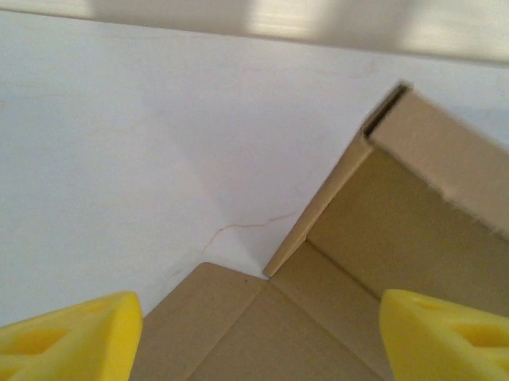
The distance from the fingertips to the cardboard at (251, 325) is 143 millimetres.
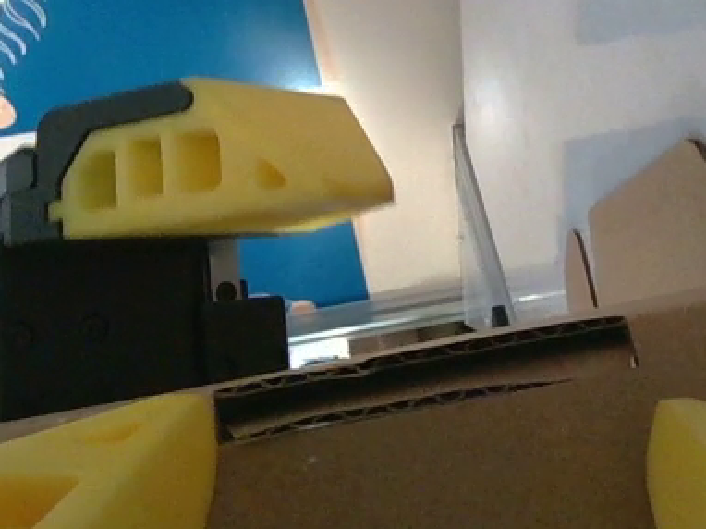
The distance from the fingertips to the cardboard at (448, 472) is 9 millimetres.
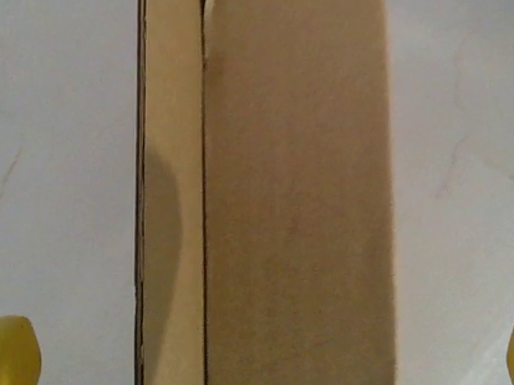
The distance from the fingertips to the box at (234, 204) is 53 millimetres.
